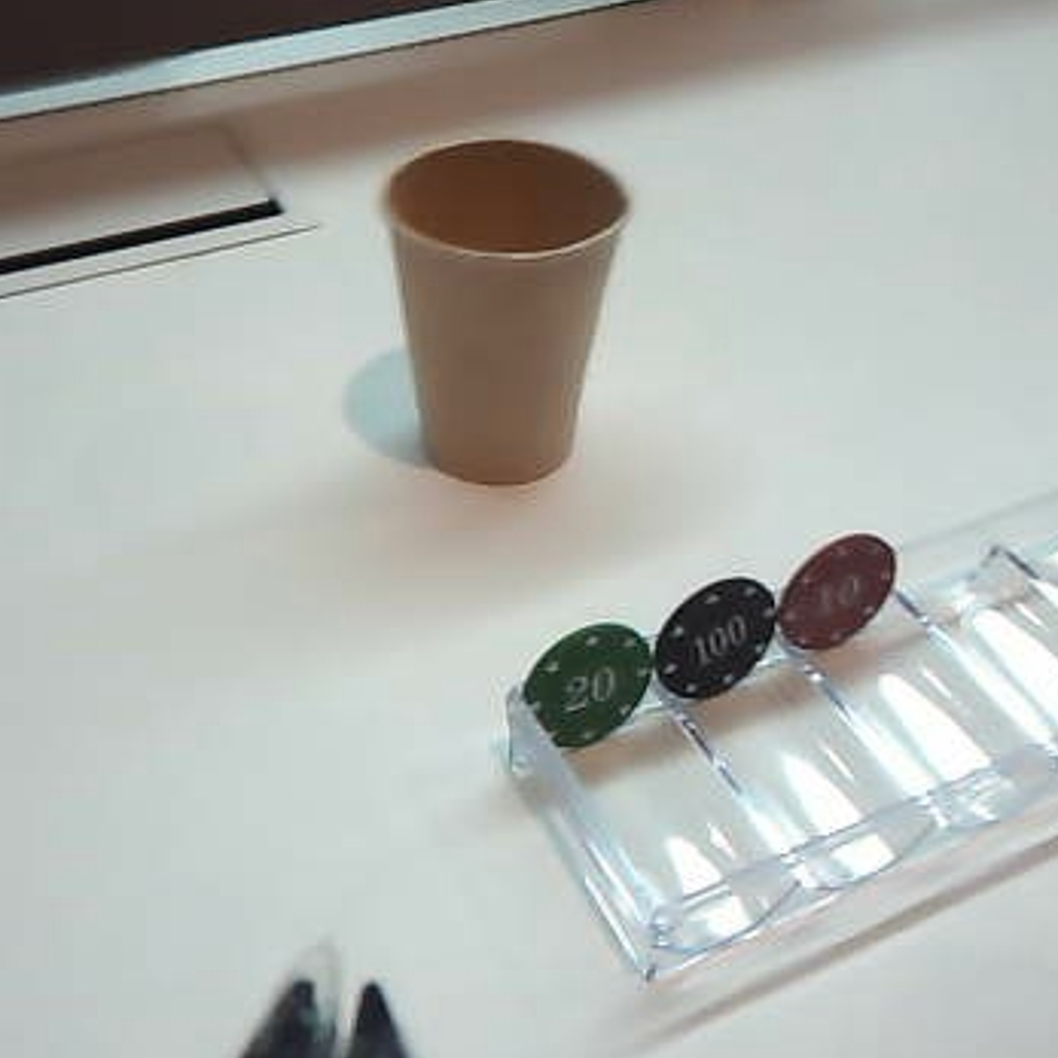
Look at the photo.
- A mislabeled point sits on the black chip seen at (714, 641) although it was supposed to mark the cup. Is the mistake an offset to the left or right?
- right
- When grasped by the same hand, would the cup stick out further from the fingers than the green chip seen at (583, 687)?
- yes
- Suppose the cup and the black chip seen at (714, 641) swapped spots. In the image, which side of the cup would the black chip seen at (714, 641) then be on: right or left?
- left
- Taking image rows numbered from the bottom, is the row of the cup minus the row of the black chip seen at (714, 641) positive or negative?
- positive
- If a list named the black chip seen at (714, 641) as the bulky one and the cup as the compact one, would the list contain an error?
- yes
